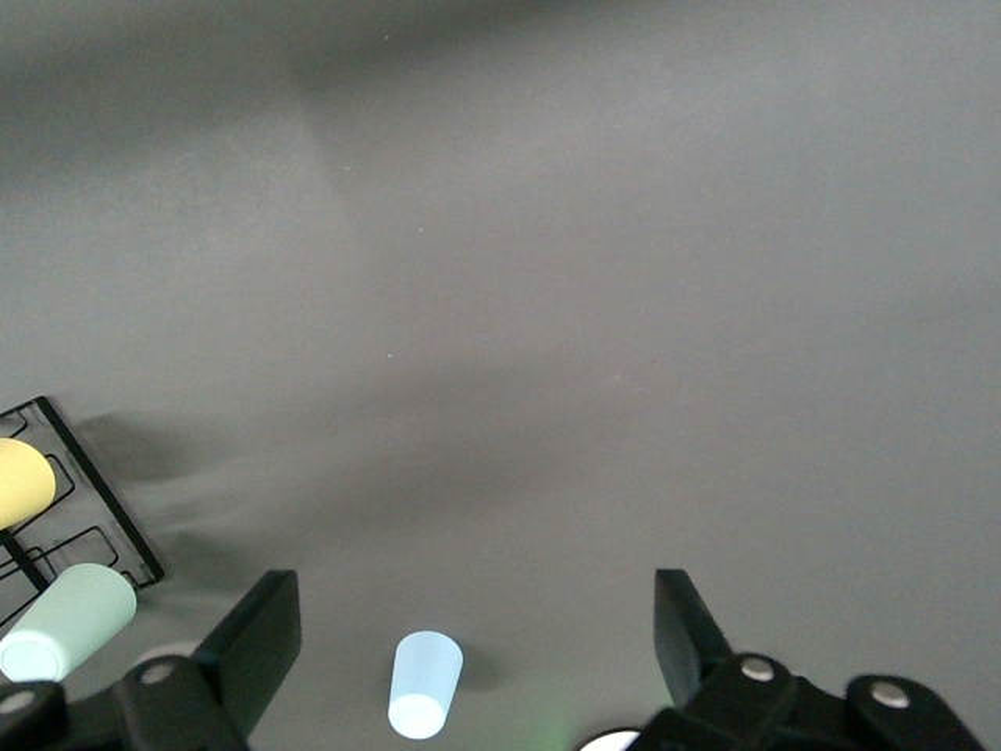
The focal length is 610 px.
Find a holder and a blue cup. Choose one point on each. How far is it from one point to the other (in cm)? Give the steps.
Holder: pixel (78, 499), depth: about 63.3 cm
Blue cup: pixel (426, 684), depth: about 61.3 cm
Offset across the image: about 41.2 cm
Depth offset = 63.3 - 61.3 = 2.0 cm
Straight-line distance = sqrt(offset across the image^2 + depth offset^2) = sqrt(41.2^2 + 2.0^2) = 41.2 cm
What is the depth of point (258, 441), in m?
0.607
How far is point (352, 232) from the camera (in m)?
0.541
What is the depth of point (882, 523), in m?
0.621
